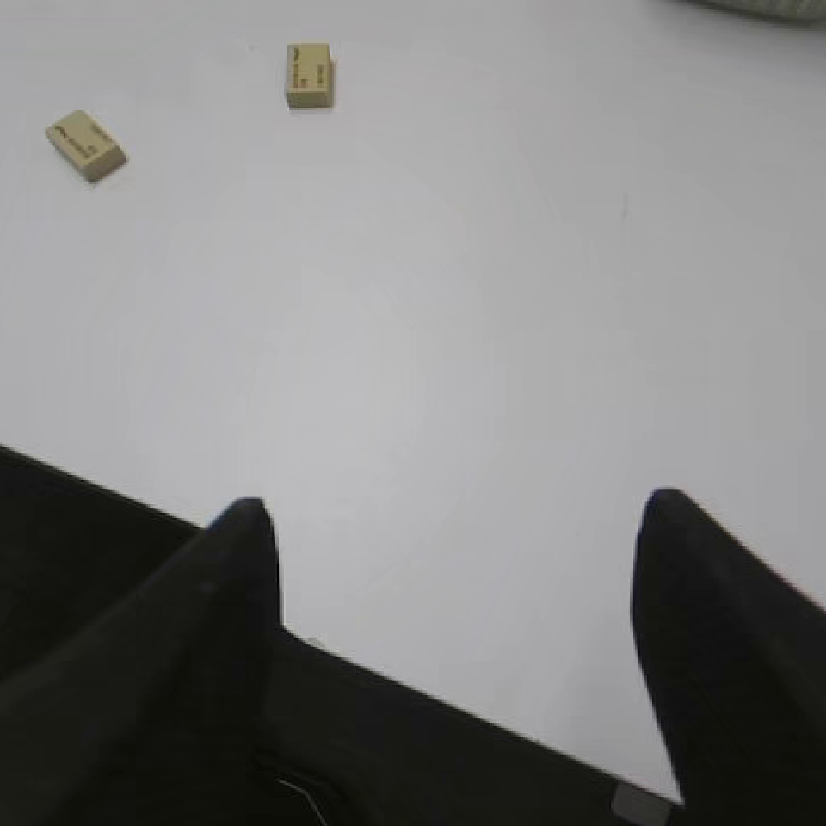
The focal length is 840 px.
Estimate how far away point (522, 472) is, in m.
0.341
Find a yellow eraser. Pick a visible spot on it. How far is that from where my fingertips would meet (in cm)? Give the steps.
Where the fingertips would meet: pixel (461, 558), depth ~ 12.1 cm
Yellow eraser: pixel (78, 136), depth ~ 40.0 cm
Forward = object depth - fingertip depth = 40.0 - 12.1 = 27.9 cm
Right of the fingertips ~ -18.3 cm
Down from the fingertips ~ -14.0 cm
Distance = sqrt(forward**2 + right**2 + down**2) = sqrt(27.9**2 + (-18.3)**2 + (-14.0)**2) = 36.2 cm
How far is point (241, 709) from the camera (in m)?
0.102
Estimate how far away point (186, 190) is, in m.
0.402
